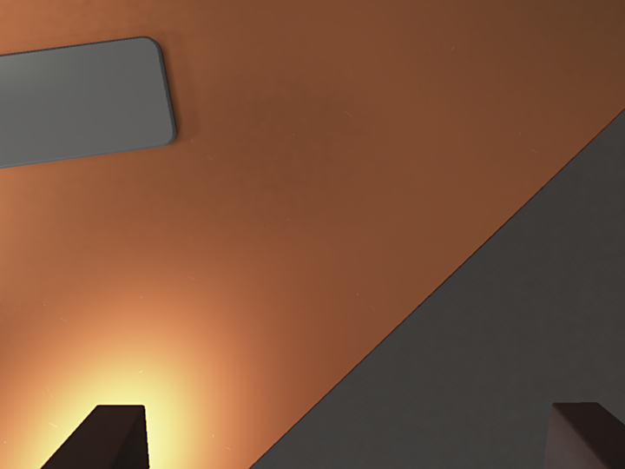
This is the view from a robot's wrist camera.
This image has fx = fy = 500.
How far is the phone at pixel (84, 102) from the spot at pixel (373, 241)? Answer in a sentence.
It comes to 22.3 cm.

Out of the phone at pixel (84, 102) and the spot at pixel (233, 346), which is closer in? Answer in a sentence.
That's the phone at pixel (84, 102).

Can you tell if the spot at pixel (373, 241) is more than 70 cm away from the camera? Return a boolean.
false

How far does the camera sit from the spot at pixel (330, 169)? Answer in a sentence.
It's about 36.3 cm away.

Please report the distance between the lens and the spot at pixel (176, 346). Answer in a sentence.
It's roughly 38.8 cm from the lens.

